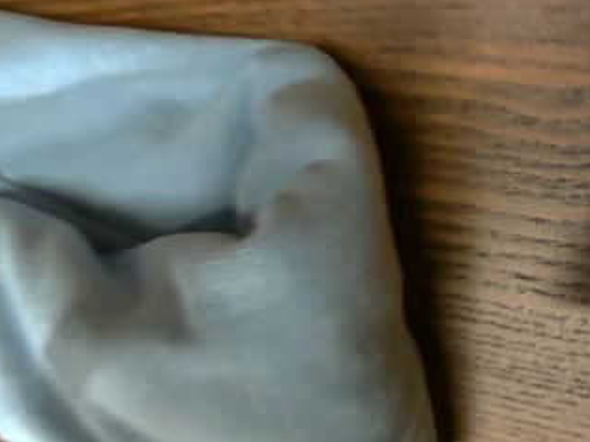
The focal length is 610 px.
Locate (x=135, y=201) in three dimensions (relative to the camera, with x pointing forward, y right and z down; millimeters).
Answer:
(130, -35, -4)

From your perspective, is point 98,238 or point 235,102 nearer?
point 235,102

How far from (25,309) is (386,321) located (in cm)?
6.6

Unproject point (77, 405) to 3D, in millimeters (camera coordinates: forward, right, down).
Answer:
(107, -40, 34)

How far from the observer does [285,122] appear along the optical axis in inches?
3.81

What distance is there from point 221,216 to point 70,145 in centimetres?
4.5

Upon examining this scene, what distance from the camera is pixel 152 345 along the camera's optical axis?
99 mm

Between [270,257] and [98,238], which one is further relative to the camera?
[98,238]

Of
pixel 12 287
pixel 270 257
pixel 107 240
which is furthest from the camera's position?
pixel 107 240

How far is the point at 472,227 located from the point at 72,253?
76 millimetres

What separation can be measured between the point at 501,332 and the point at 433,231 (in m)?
0.025

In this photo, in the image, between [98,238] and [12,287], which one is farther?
[98,238]

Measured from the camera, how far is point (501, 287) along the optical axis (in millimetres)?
120

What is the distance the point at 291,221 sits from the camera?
0.091m

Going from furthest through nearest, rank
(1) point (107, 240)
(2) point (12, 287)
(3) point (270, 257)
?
1. (1) point (107, 240)
2. (2) point (12, 287)
3. (3) point (270, 257)

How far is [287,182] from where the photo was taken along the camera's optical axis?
0.310 ft

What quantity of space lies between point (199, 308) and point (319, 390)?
0.075ft

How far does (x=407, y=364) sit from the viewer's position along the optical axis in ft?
0.349

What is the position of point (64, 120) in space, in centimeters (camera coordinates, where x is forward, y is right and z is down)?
(13.7, -5.4, -2.3)

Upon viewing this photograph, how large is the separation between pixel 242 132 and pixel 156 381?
4.7 cm

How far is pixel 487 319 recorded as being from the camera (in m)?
0.124

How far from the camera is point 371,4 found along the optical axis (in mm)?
106

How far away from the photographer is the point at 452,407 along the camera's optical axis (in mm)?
138
